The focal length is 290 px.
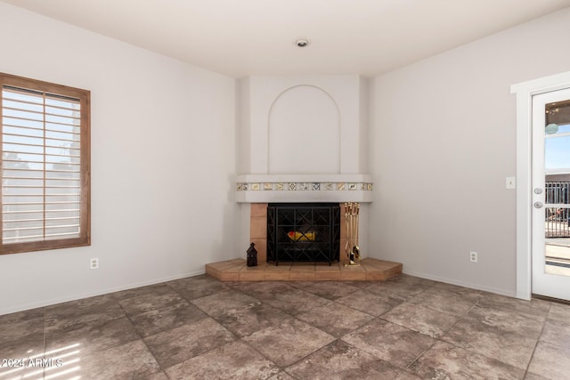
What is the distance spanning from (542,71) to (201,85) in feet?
11.8

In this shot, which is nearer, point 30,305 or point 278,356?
point 278,356

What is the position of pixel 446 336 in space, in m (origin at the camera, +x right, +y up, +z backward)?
(1.13, -1.02, -2.01)

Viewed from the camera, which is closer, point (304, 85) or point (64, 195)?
point (64, 195)

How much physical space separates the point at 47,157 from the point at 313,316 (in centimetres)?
274

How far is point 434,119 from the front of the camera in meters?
3.37

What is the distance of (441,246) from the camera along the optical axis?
3311mm

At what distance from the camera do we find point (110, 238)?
2.97 meters

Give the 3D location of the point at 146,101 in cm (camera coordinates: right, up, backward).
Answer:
(-155, 99, -323)

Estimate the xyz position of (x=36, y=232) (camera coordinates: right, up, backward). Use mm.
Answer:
(-2202, -378, -2547)

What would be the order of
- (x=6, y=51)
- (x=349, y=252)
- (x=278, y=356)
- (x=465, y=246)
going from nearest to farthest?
(x=278, y=356) → (x=6, y=51) → (x=465, y=246) → (x=349, y=252)

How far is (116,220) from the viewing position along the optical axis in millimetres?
3010

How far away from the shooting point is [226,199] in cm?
394

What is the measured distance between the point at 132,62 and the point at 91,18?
21.2 inches

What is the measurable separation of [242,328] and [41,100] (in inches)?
105

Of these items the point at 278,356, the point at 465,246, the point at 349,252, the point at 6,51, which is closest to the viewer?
the point at 278,356

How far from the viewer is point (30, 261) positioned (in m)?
2.53

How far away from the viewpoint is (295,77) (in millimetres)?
3867

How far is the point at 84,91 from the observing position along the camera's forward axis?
280 cm

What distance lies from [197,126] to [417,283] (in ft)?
10.5

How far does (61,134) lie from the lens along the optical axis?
106 inches

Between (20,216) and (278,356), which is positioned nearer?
(278,356)

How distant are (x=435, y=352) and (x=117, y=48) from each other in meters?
3.90
